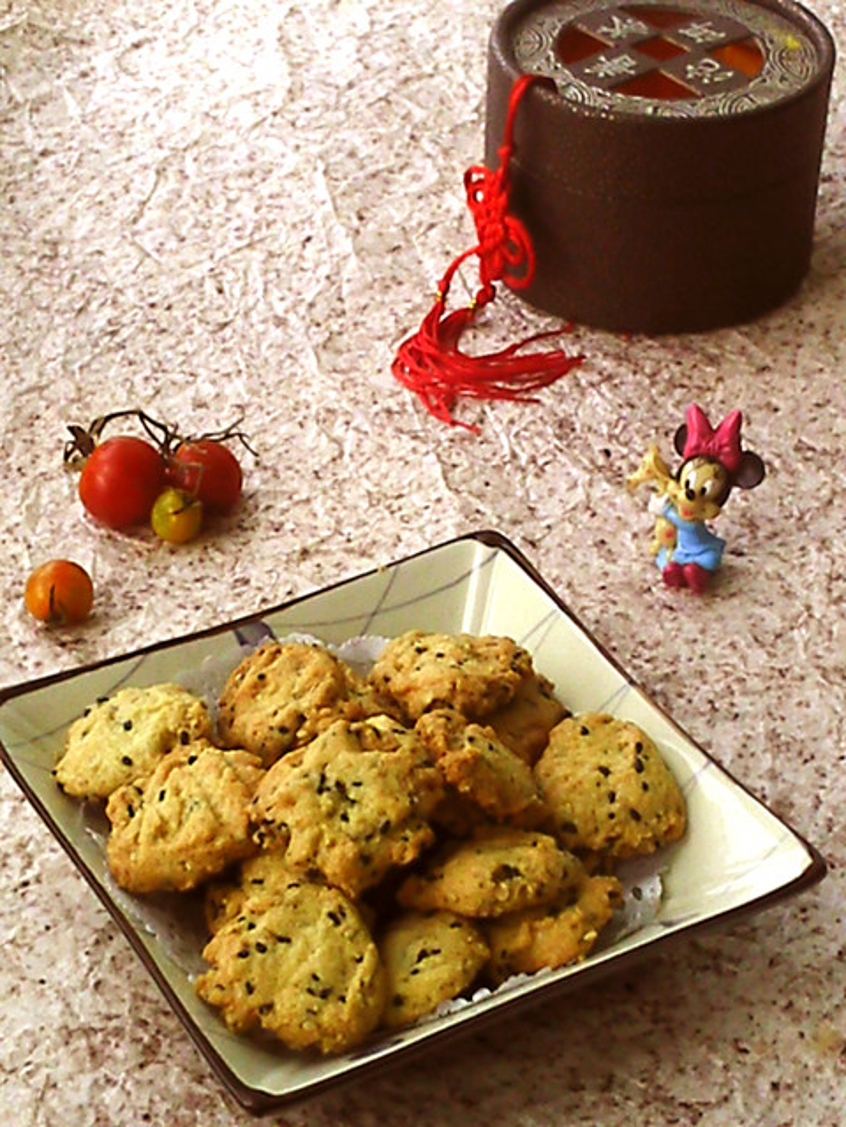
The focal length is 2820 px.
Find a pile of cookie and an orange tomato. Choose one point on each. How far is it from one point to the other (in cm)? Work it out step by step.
Pile of cookie: at (372, 826), depth: about 65.8 cm
Orange tomato: at (59, 592), depth: about 79.7 cm
Gap in the image plane: about 10.6 cm
Depth gap = 79.7 - 65.8 = 13.9 cm
Distance = sqrt(gap in the image plane^2 + depth gap^2) = sqrt(10.6^2 + 13.9^2) = 17.5 cm
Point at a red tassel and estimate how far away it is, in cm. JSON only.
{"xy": [445, 328], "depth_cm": 93.0}
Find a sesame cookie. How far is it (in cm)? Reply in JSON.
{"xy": [351, 802], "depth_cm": 66.2}
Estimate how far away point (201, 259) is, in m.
0.975
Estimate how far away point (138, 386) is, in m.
0.909
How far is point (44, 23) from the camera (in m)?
1.120
